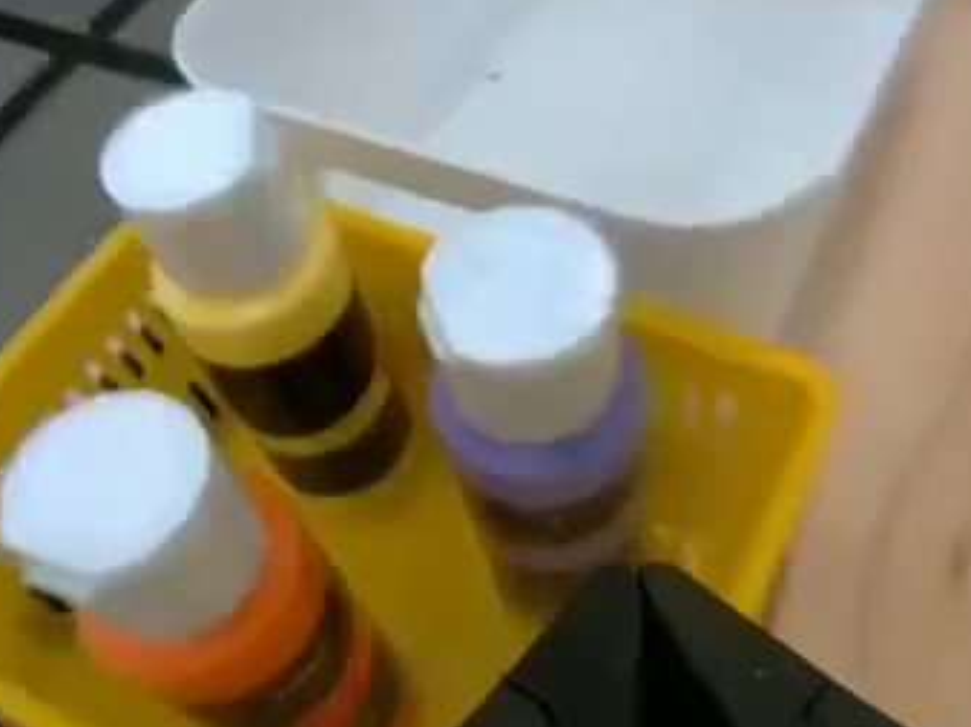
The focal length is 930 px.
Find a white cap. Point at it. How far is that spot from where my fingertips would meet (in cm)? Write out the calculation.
Where the fingertips would meet: at (646, 611), depth ≈ 11.0 cm
White cap: at (518, 277), depth ≈ 12.1 cm
Ahead = object depth − fingertip depth = 12.1 − 11.0 = 1.1 cm
Right of the fingertips ≈ -1.6 cm
Down from the fingertips ≈ -4.1 cm
Straight-line distance = √(ahead² + right² + down²) = √(1.1² + (-1.6)² + (-4.1)²) = 4.5 cm
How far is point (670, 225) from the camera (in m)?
0.153
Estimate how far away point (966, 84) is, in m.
0.279
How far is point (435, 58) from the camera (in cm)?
28.0
